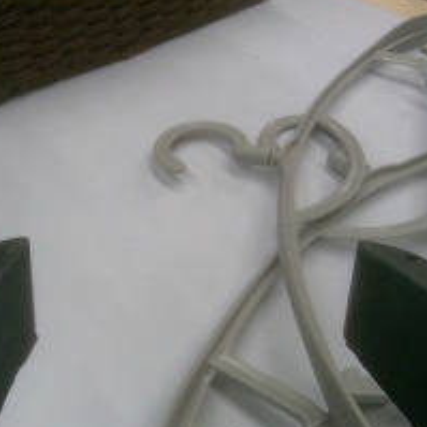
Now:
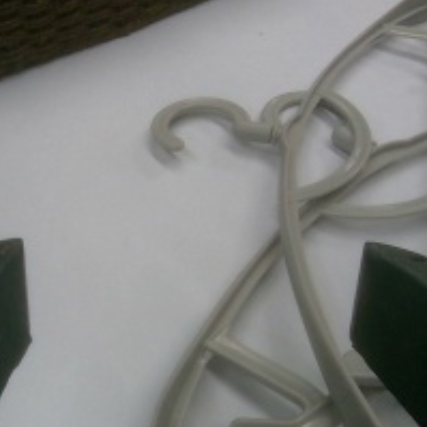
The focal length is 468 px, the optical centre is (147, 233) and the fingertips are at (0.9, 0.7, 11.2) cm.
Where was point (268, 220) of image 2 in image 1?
[268, 242]
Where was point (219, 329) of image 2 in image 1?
[222, 347]
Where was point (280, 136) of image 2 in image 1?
[277, 159]
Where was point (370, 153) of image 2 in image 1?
[364, 176]
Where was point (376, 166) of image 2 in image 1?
[370, 189]
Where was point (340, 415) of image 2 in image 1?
out of view
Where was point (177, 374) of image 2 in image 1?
[182, 391]
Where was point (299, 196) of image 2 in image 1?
[297, 218]
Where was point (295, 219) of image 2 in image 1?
[293, 240]
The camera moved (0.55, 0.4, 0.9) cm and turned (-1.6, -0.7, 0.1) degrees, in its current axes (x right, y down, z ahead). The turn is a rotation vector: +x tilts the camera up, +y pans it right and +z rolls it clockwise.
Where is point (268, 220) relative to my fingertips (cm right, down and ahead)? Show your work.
Same point in image 1: (268, 242)
Lens distortion: small
Without the rotation = (268, 242) rotated by (1.6, 0.7, -0.1) degrees = (274, 229)
Disparity in y = 229 - 220 = 9 px, too small to triangulate
Depth ≈ 26.3 cm
Right of the camera = (x - centre x) × depth / focal length = (268 - 147) × 26.3 / 468 = 6.8 cm
Down from the camera = (y - centre y) × depth / focal length = (220 - 233) × 26.3 / 468 = -0.7 cm
Offset = (right, down, depth) - fingertips = (6.8, -0.7, 26.3) - (0.9, 0.7, 11.2) = (5.9, -1.4, 15.1) cm
Between the fingers? no
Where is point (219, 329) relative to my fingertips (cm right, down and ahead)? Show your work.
Same point in image 1: (222, 347)
Lens distortion: small
Without the rotation = (222, 347) rotated by (1.6, 0.7, -0.1) degrees = (228, 333)
Disparity in x = 228 - 219 = 9 px, too small to triangulate
Depth ≈ 21.0 cm
Right of the camera = (x - centre x) × depth / focal length = (219 - 147) × 21.0 / 468 = 3.2 cm
Down from the camera = (y - centre y) × depth / focal length = (329 - 233) × 21.0 / 468 = 4.3 cm
Offset = (right, down, depth) - fingertips = (3.2, 4.3, 21.0) - (0.9, 0.7, 11.2) = (2.3, 3.6, 9.8) cm
Between the fingers? no
